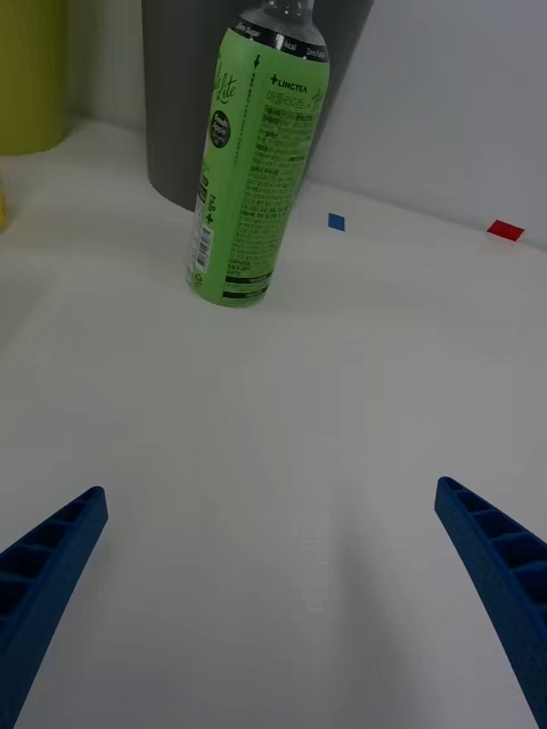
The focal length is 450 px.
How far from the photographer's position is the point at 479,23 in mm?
449

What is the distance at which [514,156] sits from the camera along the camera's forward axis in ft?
1.745

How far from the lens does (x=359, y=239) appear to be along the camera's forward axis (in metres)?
0.474

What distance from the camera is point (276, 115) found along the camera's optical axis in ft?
0.782

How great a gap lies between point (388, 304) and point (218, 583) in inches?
11.03

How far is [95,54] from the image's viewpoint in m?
0.489

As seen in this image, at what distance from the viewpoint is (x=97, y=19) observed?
0.468m

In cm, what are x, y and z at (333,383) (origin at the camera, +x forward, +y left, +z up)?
(29.9, -4.1, -1.2)

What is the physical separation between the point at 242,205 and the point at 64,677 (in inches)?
9.62

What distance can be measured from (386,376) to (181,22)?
0.984 ft

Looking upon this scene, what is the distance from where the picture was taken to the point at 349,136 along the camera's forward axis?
1.737 feet

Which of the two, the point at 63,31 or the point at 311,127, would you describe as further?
the point at 63,31

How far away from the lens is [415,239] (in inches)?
20.19

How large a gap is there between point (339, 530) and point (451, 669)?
7.2 centimetres

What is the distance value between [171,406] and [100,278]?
0.125 meters

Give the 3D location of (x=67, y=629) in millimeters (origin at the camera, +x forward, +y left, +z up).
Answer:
(163, 75, -97)

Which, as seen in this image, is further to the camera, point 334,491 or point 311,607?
point 334,491

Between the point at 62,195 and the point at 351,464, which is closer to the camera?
the point at 351,464

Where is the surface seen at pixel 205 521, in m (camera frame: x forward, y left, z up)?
(0.207, 0.031, -0.072)

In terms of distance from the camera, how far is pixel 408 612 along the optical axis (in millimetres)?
200

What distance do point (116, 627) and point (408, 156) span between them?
0.562m

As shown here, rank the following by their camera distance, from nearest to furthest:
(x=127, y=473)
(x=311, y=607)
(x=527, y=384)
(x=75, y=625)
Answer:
(x=75, y=625) → (x=311, y=607) → (x=127, y=473) → (x=527, y=384)

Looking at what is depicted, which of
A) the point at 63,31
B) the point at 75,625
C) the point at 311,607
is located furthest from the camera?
the point at 63,31
